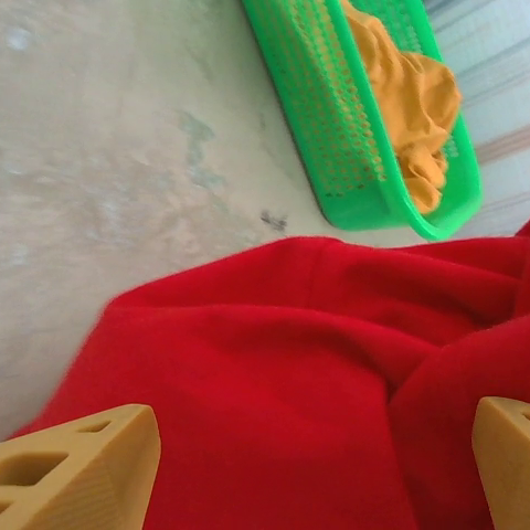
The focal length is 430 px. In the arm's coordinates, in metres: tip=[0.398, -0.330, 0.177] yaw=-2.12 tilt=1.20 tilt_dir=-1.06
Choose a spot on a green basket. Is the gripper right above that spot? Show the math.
Green basket: at (304, 35)
Where the gripper would land: (197, 431)
Offset right in the picture ≈ 0.091 m
Offset up in the picture ≈ 0.313 m
Picture right, in the arm's axes = (cos(yaw), sin(yaw)) = (cos(-2.12), sin(-2.12)) = (-0.522, -0.853)
Picture up, in the arm's axes = (-sin(yaw), cos(yaw)) = (0.853, -0.522)
Move = offset right × picture right + offset up × picture up = 0.091 × (-0.522, -0.853) + 0.313 × (0.853, -0.522) = (0.219, -0.241) m
New position = tip + move = (0.398, -0.330) + (0.219, -0.241) = (0.617, -0.571) m
Distance to move = √(0.219² + (-0.241)²) = 0.326 m
Lined up (within 0.02 m)? 0.326 ≥ 0.02, so no
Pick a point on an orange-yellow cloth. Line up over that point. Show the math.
Orange-yellow cloth: at (416, 93)
Where the gripper would land: (197, 431)
Offset right in the picture ≈ 0.238 m
Offset up in the picture ≈ 0.359 m
Picture right, in the arm's axes = (cos(yaw), sin(yaw)) = (cos(-2.12), sin(-2.12)) = (-0.522, -0.853)
Picture up, in the arm's axes = (-sin(yaw), cos(yaw)) = (0.853, -0.522)
Move = offset right × picture right + offset up × picture up = 0.238 × (-0.522, -0.853) + 0.359 × (0.853, -0.522) = (0.182, -0.390) m
New position = tip + move = (0.398, -0.330) + (0.182, -0.390) = (0.580, -0.720) m
Distance to move = √(0.182² + (-0.390)²) = 0.430 m
Lined up before the move (within 0.02 m)? 0.430 ≥ 0.02, so no
